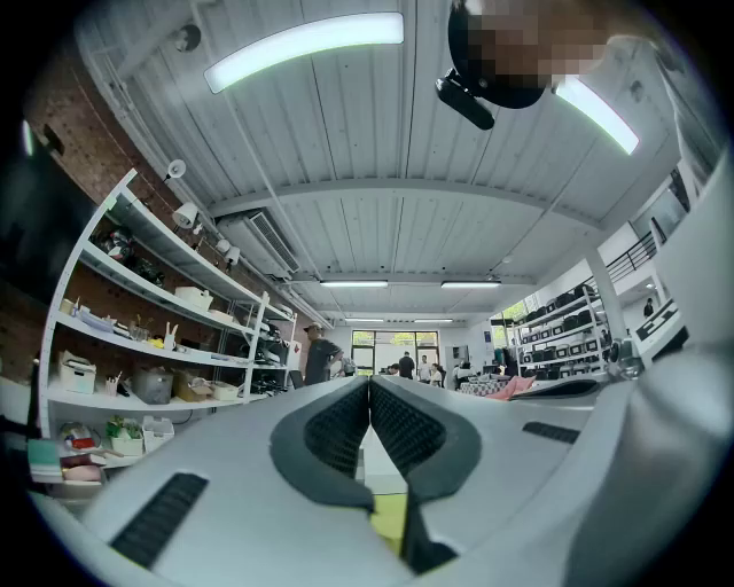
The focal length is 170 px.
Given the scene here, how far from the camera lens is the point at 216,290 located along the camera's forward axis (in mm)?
1793

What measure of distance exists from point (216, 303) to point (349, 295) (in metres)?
2.799

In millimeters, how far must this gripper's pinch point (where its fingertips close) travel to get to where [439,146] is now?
1877

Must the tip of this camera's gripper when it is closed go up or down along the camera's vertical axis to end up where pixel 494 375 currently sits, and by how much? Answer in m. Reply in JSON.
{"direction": "down", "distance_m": 1.558}

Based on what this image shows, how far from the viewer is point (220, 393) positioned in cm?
126.1

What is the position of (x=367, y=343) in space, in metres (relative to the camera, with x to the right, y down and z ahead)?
(0.019, 1.564, 5.275)

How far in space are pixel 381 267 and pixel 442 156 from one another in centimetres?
202.8

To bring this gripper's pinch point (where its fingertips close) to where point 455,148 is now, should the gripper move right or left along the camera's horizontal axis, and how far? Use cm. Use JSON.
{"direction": "right", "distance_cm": 80.1}

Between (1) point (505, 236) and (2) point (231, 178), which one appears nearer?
(2) point (231, 178)

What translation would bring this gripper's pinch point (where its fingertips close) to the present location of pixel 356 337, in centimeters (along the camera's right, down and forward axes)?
(-34.9, 134.9, 524.9)

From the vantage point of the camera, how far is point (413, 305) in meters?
4.681

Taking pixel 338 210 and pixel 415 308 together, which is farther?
pixel 415 308

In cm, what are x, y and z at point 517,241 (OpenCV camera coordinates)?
(235.8, -81.3, 215.9)

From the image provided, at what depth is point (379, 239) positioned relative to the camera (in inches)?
95.69

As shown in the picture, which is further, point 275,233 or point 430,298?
point 430,298

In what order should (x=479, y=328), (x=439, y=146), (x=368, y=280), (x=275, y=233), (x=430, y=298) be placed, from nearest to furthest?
(x=439, y=146)
(x=275, y=233)
(x=368, y=280)
(x=430, y=298)
(x=479, y=328)

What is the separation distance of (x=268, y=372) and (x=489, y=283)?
401.2 cm

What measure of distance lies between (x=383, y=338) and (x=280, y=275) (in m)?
3.622

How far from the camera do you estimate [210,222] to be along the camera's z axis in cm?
158.4

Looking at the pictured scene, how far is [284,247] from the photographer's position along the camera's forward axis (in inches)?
90.05

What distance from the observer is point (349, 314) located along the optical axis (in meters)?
5.141

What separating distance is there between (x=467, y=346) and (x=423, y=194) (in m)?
5.135

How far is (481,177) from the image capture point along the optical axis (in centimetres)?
141.2

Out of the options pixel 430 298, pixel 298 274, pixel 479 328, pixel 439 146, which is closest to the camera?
pixel 439 146

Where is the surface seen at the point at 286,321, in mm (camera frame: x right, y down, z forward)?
(-1471, 519, 2980)

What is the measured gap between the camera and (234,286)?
160.7cm

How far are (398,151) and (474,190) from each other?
83.5 centimetres
